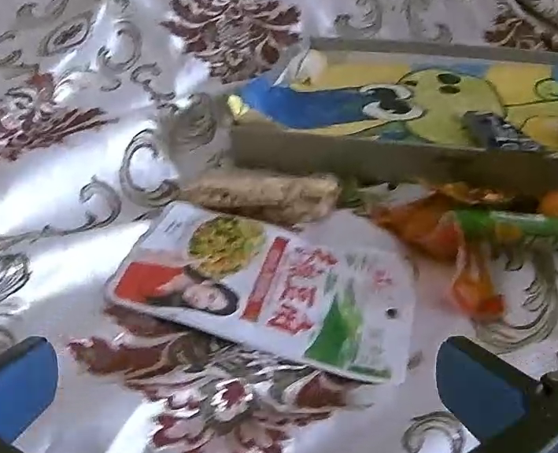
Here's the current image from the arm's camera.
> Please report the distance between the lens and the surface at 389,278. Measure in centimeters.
32.8 centimeters
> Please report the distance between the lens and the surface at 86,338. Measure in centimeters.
26.9 centimeters
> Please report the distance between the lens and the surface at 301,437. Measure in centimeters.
23.2 centimeters
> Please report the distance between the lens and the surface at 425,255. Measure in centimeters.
34.5 centimeters
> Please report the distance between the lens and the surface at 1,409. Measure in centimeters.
10.0 centimeters
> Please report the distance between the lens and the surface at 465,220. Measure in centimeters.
32.9 centimeters
